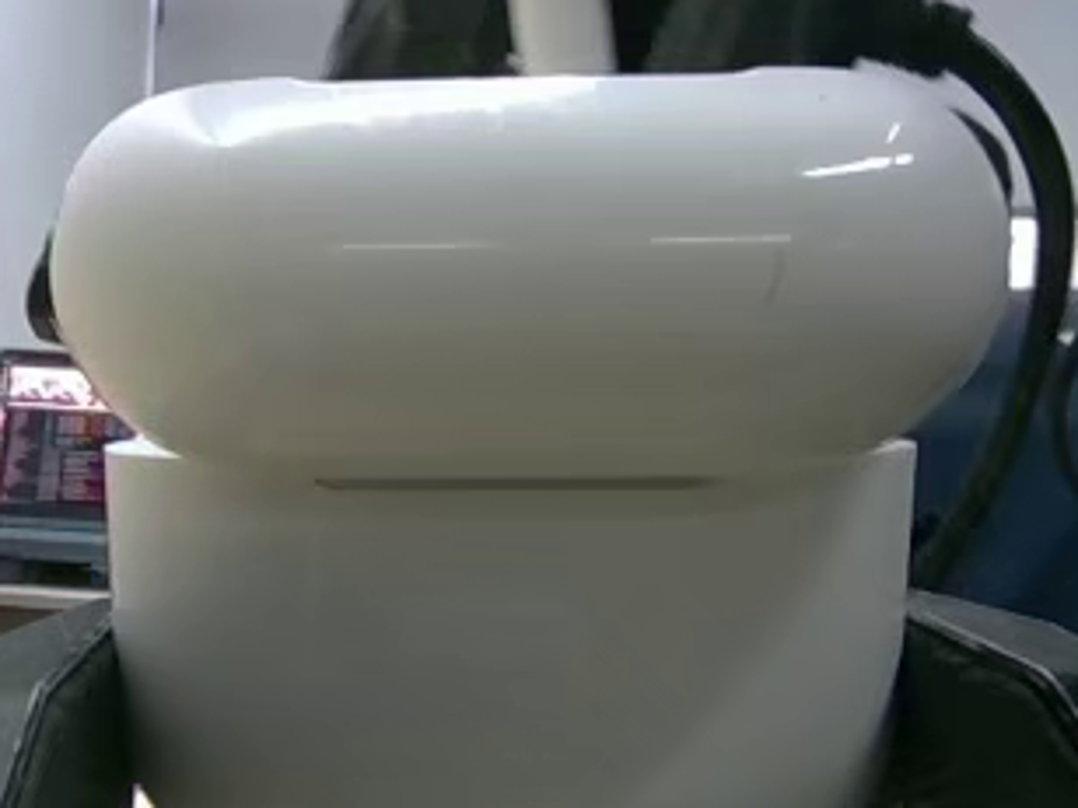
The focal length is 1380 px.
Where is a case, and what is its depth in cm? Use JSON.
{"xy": [523, 533], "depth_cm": 8.4}
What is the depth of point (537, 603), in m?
0.09
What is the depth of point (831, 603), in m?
0.08
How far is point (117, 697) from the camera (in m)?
0.09
